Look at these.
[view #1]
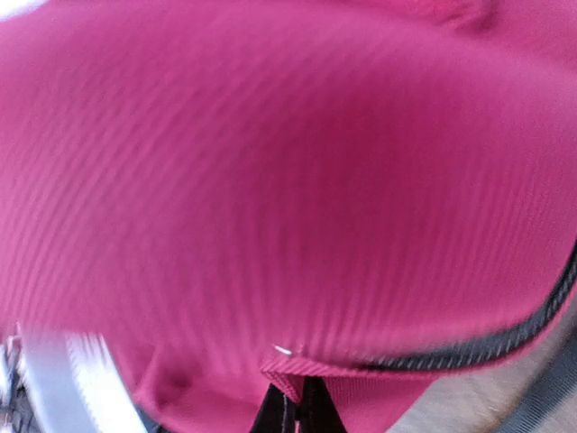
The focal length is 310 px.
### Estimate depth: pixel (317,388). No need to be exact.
7cm or so.

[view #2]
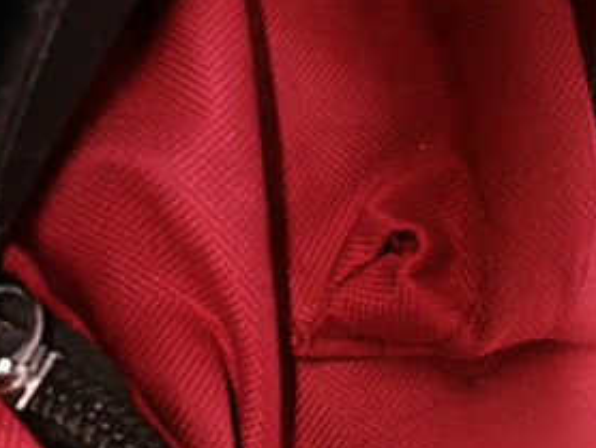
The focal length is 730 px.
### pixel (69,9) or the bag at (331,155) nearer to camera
Pretty sure it's pixel (69,9).

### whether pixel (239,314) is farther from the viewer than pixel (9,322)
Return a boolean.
True

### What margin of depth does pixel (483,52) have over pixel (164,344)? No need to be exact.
Close to 2cm.

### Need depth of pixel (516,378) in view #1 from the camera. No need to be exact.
11cm from the camera.

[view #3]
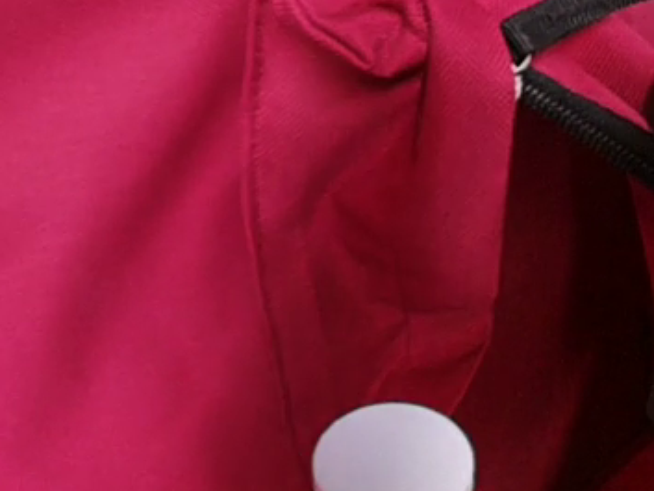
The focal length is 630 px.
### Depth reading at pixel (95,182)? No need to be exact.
13cm or so.

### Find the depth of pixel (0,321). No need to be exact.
It's 13cm away.

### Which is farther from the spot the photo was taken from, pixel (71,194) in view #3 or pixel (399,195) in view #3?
That's pixel (399,195) in view #3.

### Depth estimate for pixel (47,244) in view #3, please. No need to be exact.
13cm, roughly.

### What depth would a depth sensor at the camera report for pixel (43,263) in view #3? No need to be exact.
I'd estimate 13cm.

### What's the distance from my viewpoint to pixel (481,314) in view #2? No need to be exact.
I'd say 11cm.

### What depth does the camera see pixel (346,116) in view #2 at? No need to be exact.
Close to 12cm.

